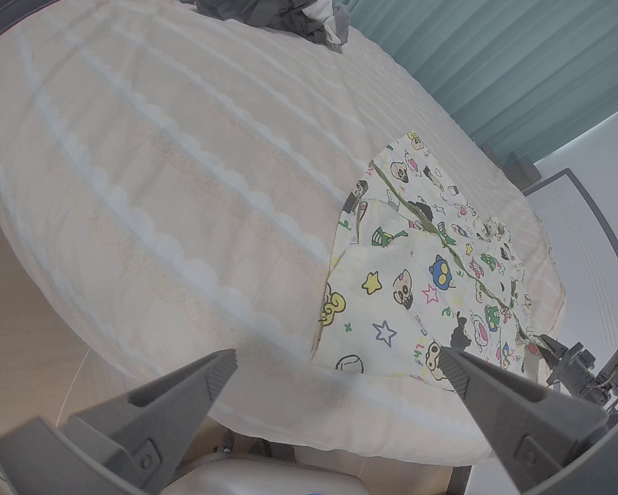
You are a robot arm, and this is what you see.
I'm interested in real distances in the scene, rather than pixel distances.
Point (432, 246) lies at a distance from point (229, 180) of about 0.247m.
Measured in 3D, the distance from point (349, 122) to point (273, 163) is 0.177m.
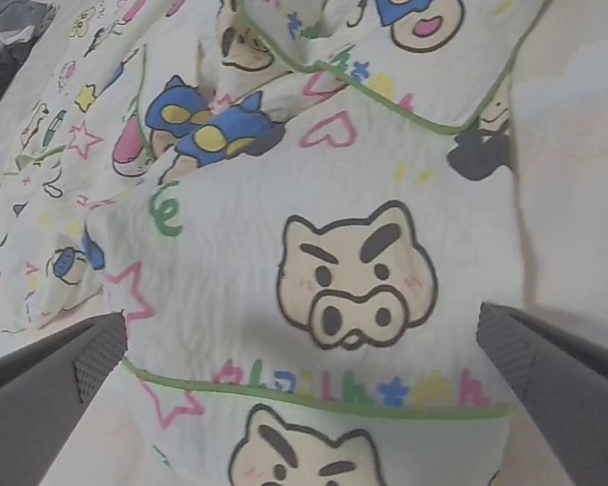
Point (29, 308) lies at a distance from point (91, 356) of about 0.201m.
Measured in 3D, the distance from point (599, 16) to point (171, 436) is 0.196m.
